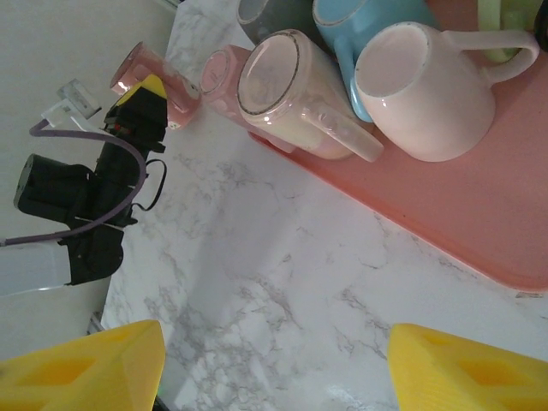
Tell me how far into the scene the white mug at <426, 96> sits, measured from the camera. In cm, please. 21.4 cm
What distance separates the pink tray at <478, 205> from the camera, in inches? 10.3 in
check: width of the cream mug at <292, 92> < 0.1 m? yes
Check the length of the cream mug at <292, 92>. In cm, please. 13.8 cm
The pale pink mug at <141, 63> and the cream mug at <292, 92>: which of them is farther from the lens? the pale pink mug
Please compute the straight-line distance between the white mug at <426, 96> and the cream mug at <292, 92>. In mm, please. 98 mm
